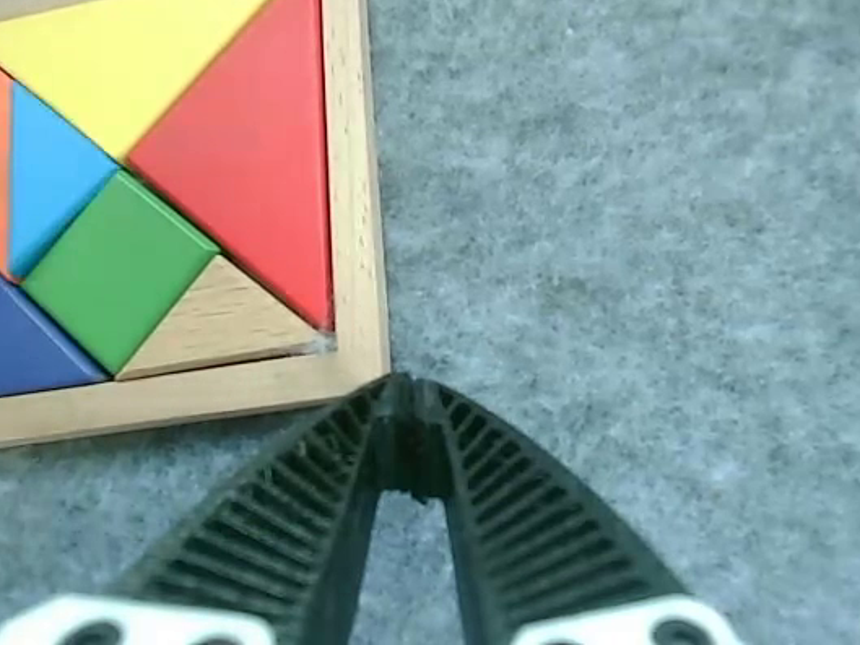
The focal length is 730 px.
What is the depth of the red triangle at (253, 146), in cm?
17.4
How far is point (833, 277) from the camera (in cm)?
14.2
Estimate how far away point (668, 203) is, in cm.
15.2
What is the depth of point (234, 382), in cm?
14.9
